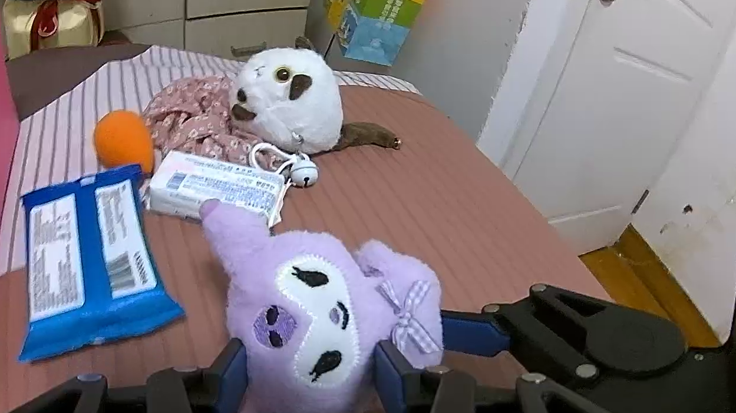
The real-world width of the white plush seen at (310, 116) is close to 7.7cm.
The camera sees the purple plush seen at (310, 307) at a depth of 14.7cm.
